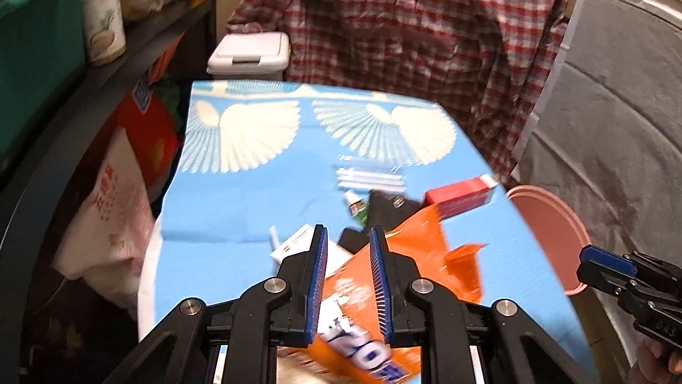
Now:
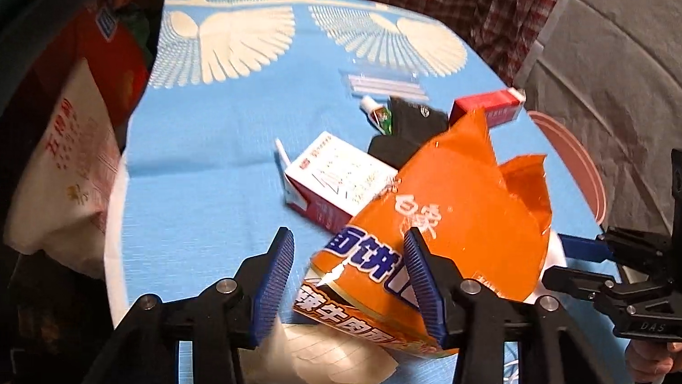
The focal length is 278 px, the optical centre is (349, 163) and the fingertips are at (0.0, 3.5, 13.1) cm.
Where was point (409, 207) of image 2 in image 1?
[345, 287]
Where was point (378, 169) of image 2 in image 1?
[337, 257]
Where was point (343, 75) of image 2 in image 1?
[334, 169]
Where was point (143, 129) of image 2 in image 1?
[173, 205]
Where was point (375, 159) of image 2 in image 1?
[342, 248]
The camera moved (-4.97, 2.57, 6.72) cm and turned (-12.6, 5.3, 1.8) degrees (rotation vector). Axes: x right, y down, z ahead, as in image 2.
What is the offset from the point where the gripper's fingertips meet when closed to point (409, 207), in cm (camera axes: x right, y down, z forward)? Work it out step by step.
In image 1: (345, 287)
Lens distortion: small
With the camera's turn undone = (345, 287) rotated by (12.6, -5.3, -1.8) degrees = (323, 220)
Shift in x = 323 − 409 = -86 px
Pixels from centre = 323 − 349 = -26 px
Depth = (focal length × move right − pixels from centre × move ahead) ÷ shift = (278 × (-4.97) − (-26) × 6.72) ÷ (-86) = (-1381.66 − (-174.72)) ÷ (-86) = -1206.94 ÷ (-86) = 14.0 cm
Right of the camera = (x − centre x) × depth ÷ focal length = (409 − 349) × 14.0 ÷ 278 = 3.0 cm
Down from the camera = (y − centre y) × depth ÷ focal length = (207 − 163) × 14.0 ÷ 278 = 2.2 cm
Offset = (right, down, depth) − fingertips = (3.0, 2.2, 14.0) − (0.0, 3.5, 13.1) = (3.0, -1.3, 0.9) cm
Is that point where the fingertips would close? maybe
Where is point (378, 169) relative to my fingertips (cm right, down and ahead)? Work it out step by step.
In image 1: (337, 257)
Lens distortion: small
With the camera's turn undone = (337, 257) rotated by (12.6, -5.3, -1.8) degrees = (314, 194)
Shift in x = 314 − 378 = -64 px
Pixels from centre = 314 − 349 = -35 px
Depth = (focal length × move right − pixels from centre × move ahead) ÷ shift = (278 × (-4.97) − (-35) × 6.72) ÷ (-64) = (-1381.66 − (-235.2)) ÷ (-64) = -1146.46 ÷ (-64) = 17.9 cm
Right of the camera = (x − centre x) × depth ÷ focal length = (378 − 349) × 17.9 ÷ 278 = 1.9 cm
Down from the camera = (y − centre y) × depth ÷ focal length = (169 − 163) × 17.9 ÷ 278 = 0.4 cm
Offset = (right, down, depth) − fingertips = (1.9, 0.4, 17.9) − (0.0, 3.5, 13.1) = (1.9, -3.1, 4.8) cm
Is that point where the fingertips would close? no
